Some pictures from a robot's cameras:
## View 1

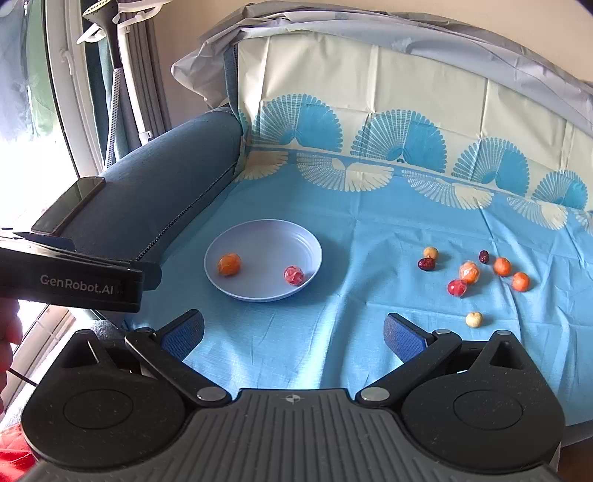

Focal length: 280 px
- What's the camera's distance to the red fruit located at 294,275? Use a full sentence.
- In this image, the depth of the red fruit located at 294,275 is roughly 416 millimetres.
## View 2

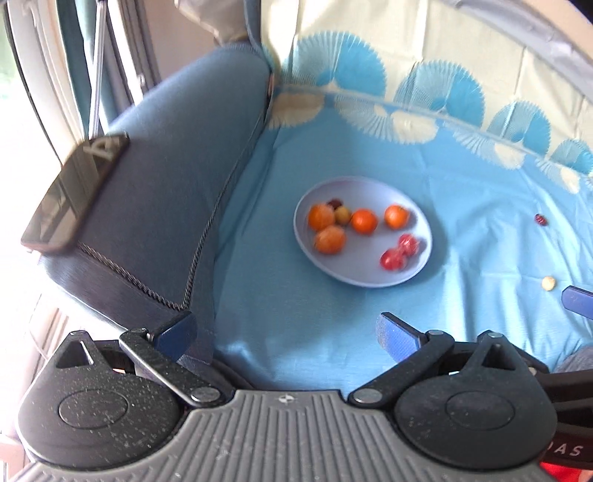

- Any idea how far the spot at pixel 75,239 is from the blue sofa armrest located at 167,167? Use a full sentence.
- Measured in 3D, the distance from the spot at pixel 75,239 to the blue sofa armrest located at 167,167 is 132 millimetres.
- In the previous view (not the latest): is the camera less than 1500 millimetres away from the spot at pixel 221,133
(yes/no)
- yes
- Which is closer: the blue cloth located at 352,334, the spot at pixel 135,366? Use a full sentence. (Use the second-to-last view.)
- Of the blue cloth located at 352,334 and the spot at pixel 135,366, nearest the camera position is the spot at pixel 135,366.
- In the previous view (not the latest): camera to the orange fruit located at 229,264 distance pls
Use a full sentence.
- The distance from the camera to the orange fruit located at 229,264 is 439 millimetres.
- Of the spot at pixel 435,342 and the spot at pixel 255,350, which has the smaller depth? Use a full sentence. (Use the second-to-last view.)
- Comparing how far the spot at pixel 435,342 and the spot at pixel 255,350 are from the camera, the nearer is the spot at pixel 435,342.
